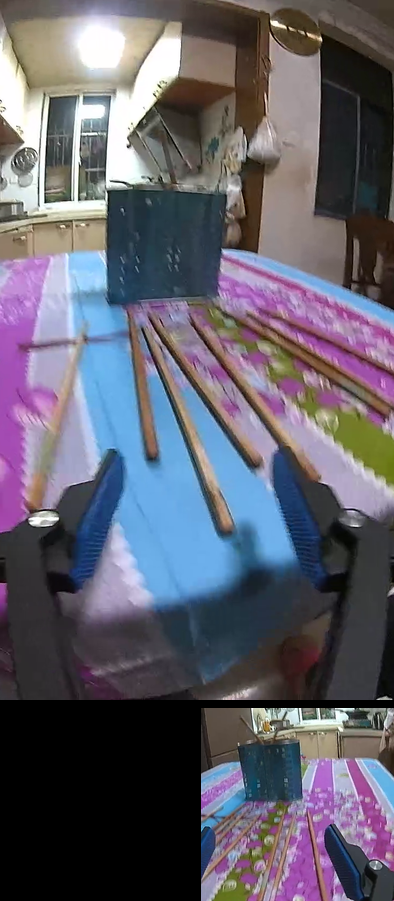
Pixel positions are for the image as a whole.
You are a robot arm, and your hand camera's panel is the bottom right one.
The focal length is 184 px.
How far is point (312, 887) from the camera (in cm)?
18.9
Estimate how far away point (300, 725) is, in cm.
350.6
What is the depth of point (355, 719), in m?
2.02
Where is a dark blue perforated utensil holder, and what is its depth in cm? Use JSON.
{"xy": [272, 770], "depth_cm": 40.6}
